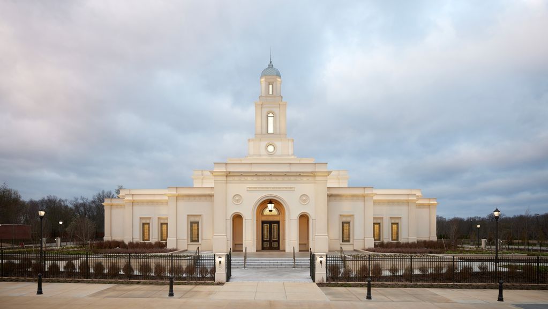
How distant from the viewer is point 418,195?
44.5m

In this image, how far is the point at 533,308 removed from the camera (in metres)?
16.1

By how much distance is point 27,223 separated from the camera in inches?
2744

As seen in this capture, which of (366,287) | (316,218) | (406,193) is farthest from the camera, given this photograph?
(406,193)

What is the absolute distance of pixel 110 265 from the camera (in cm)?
2236

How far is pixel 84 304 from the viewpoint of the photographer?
15.8 meters

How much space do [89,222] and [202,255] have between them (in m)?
25.6

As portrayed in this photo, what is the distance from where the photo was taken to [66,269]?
22.3 meters

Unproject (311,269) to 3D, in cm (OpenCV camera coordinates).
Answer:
(192, 584, 2272)

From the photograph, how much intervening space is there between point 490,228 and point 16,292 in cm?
7339

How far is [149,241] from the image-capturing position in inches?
1597

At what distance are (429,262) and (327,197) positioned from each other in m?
15.3

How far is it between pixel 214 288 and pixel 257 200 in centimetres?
1694

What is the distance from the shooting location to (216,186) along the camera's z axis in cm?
3628

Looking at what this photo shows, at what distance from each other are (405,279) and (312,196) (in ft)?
50.1

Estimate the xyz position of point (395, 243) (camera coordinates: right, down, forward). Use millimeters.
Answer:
(10828, 7942, 39594)

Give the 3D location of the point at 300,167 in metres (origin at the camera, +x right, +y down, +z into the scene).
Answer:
(2.17, 1.04, 36.69)

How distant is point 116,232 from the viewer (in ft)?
143

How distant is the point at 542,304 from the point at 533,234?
5045cm

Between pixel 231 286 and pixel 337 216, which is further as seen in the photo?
pixel 337 216

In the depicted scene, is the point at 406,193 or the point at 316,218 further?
the point at 406,193

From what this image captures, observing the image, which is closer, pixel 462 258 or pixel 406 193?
pixel 462 258

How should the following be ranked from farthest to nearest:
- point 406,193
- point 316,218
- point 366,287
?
point 406,193
point 316,218
point 366,287
